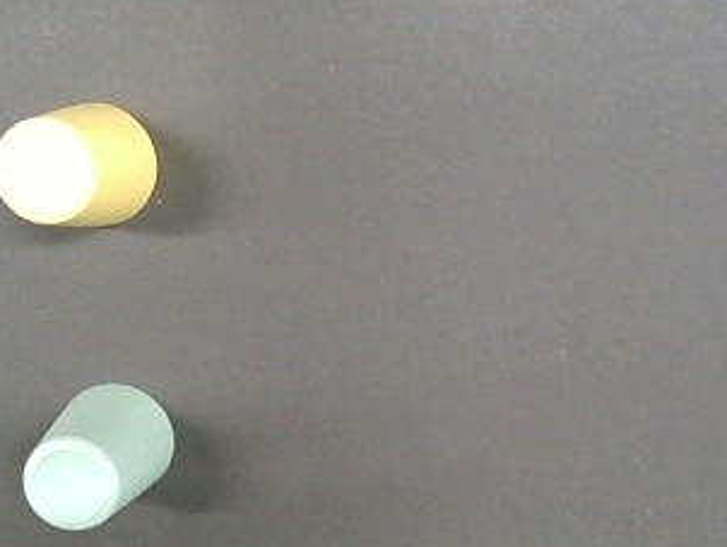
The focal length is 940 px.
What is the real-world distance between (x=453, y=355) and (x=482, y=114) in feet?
0.497

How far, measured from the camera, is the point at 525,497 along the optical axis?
0.605m

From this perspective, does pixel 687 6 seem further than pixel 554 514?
No

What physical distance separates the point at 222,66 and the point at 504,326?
23.7cm

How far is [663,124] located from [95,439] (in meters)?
0.384

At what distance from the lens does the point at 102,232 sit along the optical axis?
59.3cm

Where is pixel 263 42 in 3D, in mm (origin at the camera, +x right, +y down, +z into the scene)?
(-60, -139, 570)

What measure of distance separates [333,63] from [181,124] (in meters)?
0.100

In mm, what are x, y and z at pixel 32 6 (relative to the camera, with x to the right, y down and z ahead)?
(-200, -162, 573)

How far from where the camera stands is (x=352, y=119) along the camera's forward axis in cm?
57.4

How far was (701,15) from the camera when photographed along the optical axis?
0.554 metres

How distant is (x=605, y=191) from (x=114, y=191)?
29.3 cm

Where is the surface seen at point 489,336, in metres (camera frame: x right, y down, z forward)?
(0.081, 0.040, 0.590)

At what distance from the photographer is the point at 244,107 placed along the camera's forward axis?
22.69 inches

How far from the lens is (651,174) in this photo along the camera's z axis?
0.570 metres

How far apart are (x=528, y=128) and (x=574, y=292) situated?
10.6 cm

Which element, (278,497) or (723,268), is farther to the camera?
(278,497)

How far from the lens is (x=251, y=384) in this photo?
1.978 ft

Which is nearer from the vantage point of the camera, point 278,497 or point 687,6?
point 687,6

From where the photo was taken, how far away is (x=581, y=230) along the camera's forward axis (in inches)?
22.71

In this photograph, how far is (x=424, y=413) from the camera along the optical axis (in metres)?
0.600
